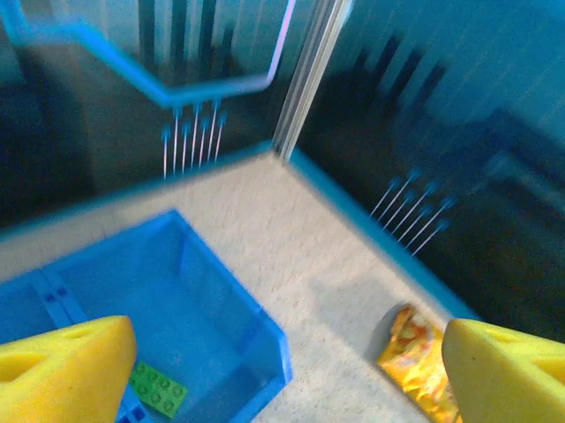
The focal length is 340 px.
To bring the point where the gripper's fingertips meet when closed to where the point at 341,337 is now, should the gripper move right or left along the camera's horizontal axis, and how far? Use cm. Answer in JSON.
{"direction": "right", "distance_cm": 8.3}

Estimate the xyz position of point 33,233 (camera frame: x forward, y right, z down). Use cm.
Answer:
(47.6, -34.9, 3.2)

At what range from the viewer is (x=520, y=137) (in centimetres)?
46.2

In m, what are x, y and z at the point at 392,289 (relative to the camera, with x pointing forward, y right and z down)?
(0.580, 0.186, 0.133)

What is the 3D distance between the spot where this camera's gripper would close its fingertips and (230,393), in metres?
0.364

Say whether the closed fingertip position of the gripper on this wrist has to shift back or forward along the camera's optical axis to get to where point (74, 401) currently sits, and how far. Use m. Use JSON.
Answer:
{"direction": "back", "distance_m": 0.024}

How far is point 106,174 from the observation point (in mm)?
525

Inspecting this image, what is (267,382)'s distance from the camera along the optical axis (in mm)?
408

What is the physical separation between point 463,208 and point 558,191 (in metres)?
0.127

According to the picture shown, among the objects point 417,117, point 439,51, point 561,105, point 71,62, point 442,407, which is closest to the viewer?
point 71,62

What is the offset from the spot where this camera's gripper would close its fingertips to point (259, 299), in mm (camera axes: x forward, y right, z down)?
(405, -35, 94)

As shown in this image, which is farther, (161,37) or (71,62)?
(161,37)

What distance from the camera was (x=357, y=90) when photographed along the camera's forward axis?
2.025 ft

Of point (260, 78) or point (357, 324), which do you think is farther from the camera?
point (260, 78)

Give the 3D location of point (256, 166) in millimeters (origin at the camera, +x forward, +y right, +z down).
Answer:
(689, -52, -88)

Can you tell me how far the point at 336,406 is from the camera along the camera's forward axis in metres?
0.430

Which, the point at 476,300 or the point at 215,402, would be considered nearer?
the point at 215,402

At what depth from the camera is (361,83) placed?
606 mm

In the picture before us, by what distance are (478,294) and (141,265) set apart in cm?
54.2

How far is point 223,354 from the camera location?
429 millimetres

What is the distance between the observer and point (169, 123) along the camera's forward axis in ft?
1.775

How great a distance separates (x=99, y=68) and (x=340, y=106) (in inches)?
16.27

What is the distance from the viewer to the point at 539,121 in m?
0.440

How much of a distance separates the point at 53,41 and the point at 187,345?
0.373 m

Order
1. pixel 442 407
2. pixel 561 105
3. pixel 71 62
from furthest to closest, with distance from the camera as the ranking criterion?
pixel 442 407 > pixel 561 105 > pixel 71 62

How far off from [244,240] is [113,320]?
0.477m

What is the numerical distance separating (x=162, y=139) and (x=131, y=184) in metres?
0.095
